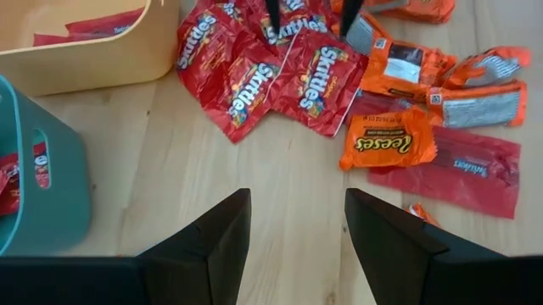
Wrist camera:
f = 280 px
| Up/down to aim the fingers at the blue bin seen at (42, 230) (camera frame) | Down. |
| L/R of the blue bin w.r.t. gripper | Left. |
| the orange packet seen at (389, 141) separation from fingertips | 144 millimeters. |
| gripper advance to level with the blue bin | 57 millimeters. |
